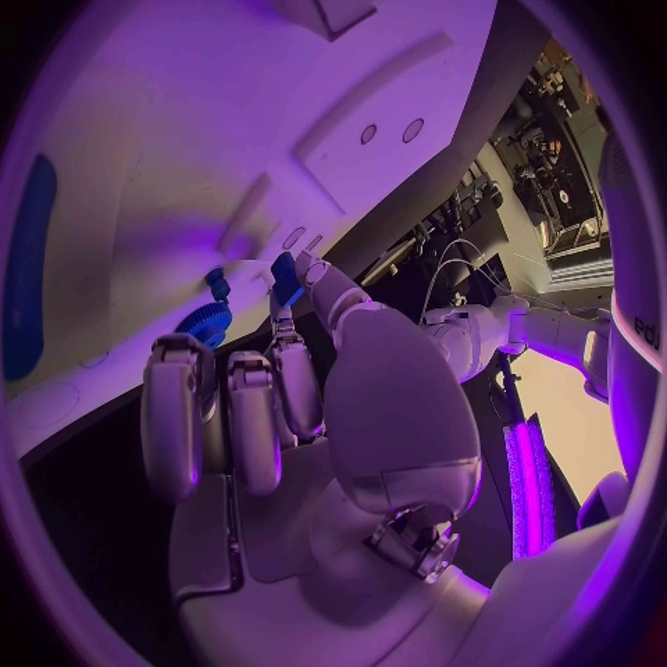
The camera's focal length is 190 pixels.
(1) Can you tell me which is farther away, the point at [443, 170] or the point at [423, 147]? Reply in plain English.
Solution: Given the point at [443, 170] and the point at [423, 147], the farther one from the lens is the point at [443, 170].
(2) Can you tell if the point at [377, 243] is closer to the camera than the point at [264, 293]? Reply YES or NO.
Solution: NO
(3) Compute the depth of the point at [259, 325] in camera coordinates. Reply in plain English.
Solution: The distance from the camera to the point at [259, 325] comes out to 33 cm.
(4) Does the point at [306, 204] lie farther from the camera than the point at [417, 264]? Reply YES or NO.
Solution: NO
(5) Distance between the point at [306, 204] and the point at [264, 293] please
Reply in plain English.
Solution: Taking depth into account, the point at [306, 204] and the point at [264, 293] are 12 cm apart.
